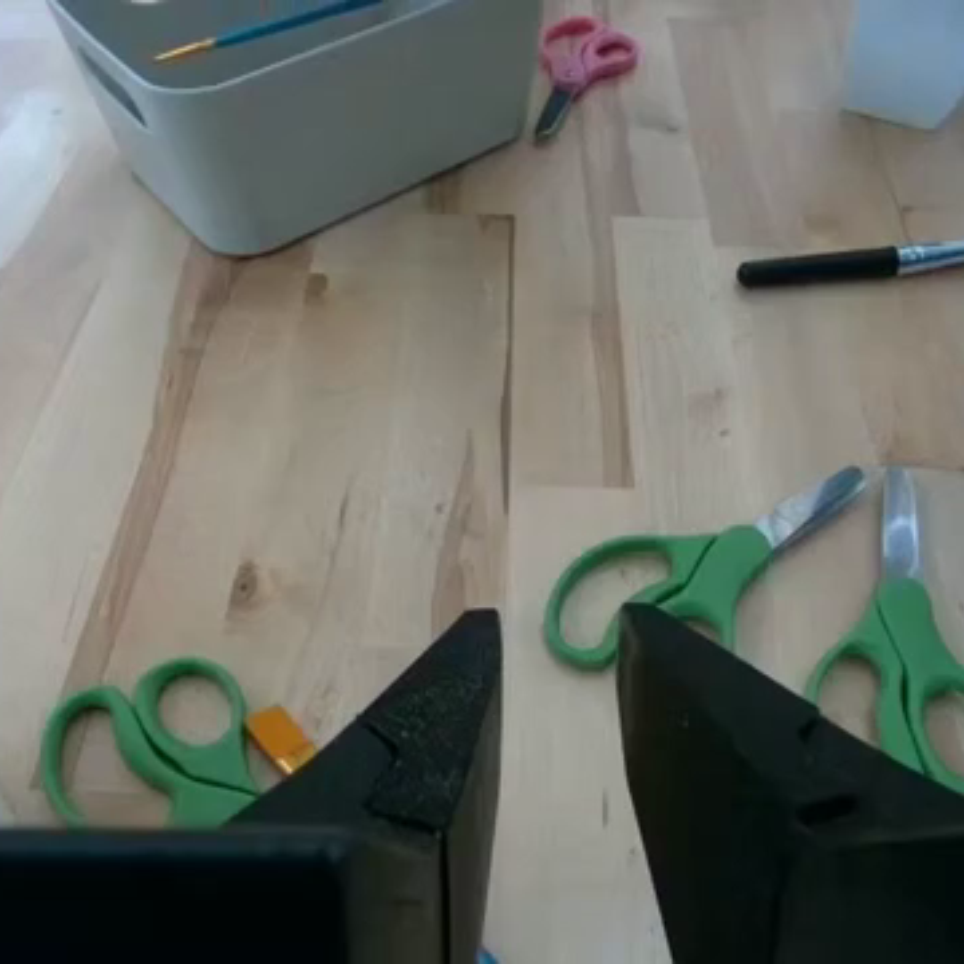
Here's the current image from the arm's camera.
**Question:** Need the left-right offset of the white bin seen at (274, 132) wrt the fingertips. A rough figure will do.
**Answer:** left by 9 cm

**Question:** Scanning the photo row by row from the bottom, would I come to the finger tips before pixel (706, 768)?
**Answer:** no

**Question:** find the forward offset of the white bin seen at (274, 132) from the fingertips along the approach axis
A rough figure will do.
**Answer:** 26 cm

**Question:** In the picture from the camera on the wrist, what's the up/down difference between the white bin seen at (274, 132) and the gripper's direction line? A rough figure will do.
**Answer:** up by 7 cm

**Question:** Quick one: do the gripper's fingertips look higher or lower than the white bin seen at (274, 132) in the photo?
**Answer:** lower

